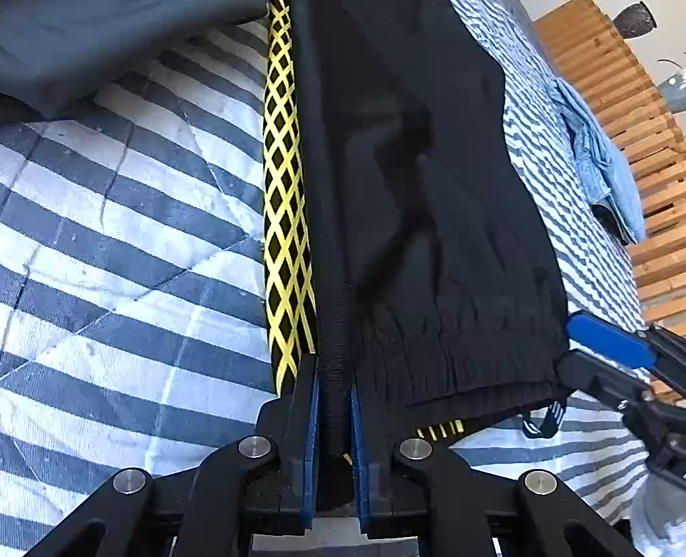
* **sensor-to-pixel 240,124 distance:** 7 inches
* **pixel 220,158 distance from lens:** 6 inches
* **pixel 434,262 to pixel 600,157 straight line:** 22 inches
